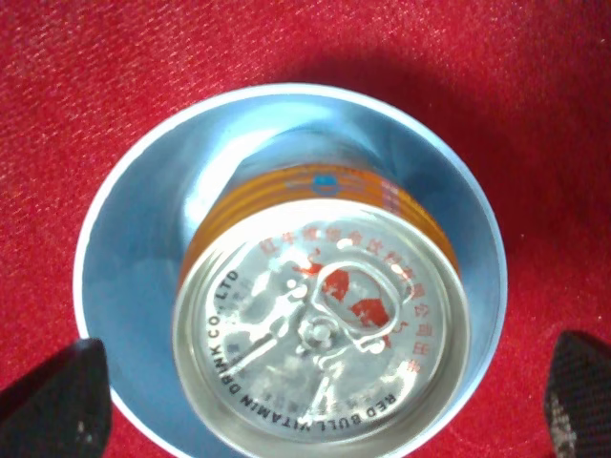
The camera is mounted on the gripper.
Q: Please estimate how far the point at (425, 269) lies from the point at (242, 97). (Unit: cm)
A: 5.9
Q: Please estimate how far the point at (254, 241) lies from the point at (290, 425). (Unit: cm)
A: 4.2
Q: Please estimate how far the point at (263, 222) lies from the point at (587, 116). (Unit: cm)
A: 14.5
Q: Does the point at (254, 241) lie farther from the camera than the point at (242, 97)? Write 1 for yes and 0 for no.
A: 0
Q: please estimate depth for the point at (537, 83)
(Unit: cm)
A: 19.9
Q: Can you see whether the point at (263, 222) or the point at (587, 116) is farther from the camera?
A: point at (587, 116)
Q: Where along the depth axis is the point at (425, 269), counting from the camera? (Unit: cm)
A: 11.6
